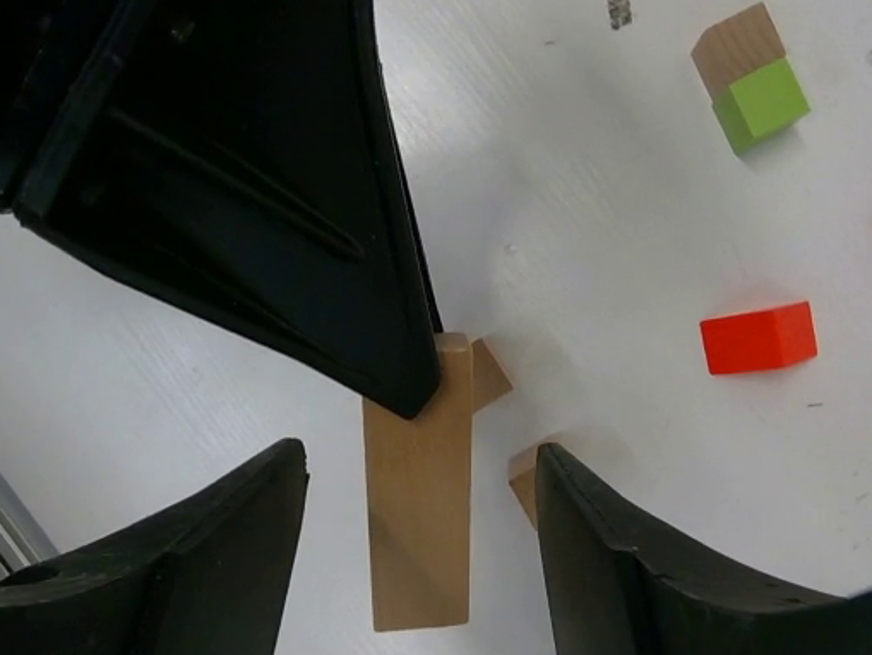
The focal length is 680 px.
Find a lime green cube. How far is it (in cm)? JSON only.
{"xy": [763, 103], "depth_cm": 27.2}
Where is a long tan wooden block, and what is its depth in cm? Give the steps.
Location: (420, 528)
Edge pixels: (367, 482), (470, 482)
Apparent size = 470 − 367 = 103 px
Physical size ≈ 2.4 cm
Distance = focal length × physical size / apparent size = 680 × 2.4 / 103 = 15.8 cm
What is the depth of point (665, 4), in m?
0.30
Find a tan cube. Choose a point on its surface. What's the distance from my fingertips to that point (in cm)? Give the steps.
Where the fingertips would meet: at (416, 455), depth ≈ 14.9 cm
Tan cube: at (737, 45), depth ≈ 27.2 cm
Forward = object depth − fingertip depth = 27.2 − 14.9 = 12.3 cm
Right of the fingertips ≈ 12.6 cm
Down from the fingertips ≈ -15.1 cm
Distance = √(forward² + right² + down²) = √(12.3² + 12.6² + (-15.1)²) = 23.2 cm
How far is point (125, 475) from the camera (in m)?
0.34
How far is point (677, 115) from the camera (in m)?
0.30
